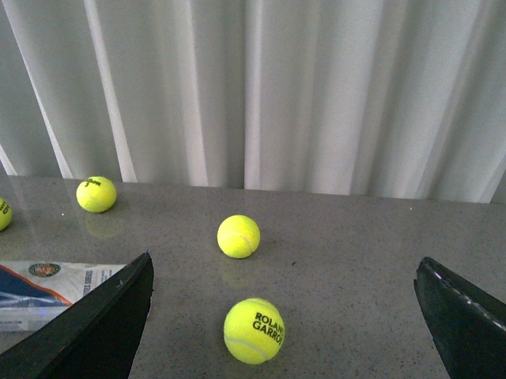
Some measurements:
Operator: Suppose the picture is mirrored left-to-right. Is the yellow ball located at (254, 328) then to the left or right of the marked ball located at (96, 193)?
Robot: left
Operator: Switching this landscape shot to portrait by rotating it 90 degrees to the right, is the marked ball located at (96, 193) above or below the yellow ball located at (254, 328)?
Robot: above
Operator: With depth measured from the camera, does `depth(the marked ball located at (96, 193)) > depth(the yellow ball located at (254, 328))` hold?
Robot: yes
